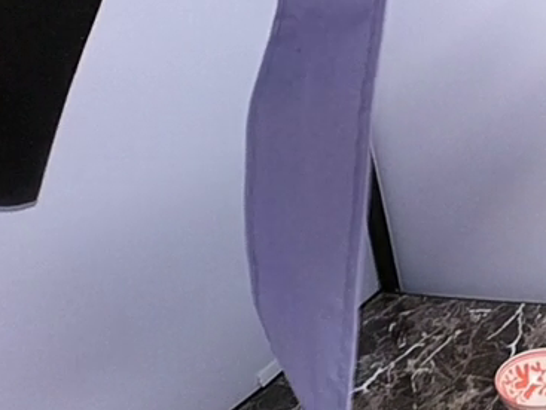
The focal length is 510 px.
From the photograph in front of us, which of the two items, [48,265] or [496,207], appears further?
[496,207]

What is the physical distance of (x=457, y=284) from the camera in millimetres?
962

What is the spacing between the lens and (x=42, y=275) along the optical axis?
22.66 inches

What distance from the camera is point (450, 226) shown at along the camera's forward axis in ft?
3.052

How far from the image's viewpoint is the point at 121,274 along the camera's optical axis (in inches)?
25.65

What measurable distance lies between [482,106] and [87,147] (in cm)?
62.4

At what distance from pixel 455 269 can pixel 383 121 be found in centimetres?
32.6

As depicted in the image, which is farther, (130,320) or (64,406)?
(130,320)

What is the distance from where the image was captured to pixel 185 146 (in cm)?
72.7

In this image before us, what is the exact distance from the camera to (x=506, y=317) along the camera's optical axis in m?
0.757

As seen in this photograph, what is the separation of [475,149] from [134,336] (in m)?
0.633

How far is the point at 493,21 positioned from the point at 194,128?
0.503 m

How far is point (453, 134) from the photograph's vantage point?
0.860 meters

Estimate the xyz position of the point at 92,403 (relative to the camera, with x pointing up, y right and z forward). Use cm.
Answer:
(-25.6, -23.8, 60.6)

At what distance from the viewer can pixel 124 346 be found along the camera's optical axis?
2.115ft

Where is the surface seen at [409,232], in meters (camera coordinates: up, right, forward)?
(-0.056, 0.275, 1.003)

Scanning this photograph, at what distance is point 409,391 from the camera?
661 millimetres

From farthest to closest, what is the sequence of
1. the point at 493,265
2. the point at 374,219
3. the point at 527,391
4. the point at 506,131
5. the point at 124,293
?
1. the point at 374,219
2. the point at 493,265
3. the point at 506,131
4. the point at 124,293
5. the point at 527,391

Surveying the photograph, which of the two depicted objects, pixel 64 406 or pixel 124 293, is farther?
pixel 124 293

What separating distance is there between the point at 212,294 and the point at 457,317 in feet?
1.348

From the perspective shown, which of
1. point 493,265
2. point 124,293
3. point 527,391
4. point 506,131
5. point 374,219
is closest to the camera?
point 527,391

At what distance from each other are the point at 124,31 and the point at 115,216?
0.817ft

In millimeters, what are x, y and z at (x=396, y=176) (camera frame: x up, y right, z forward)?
(57, 241, 979)
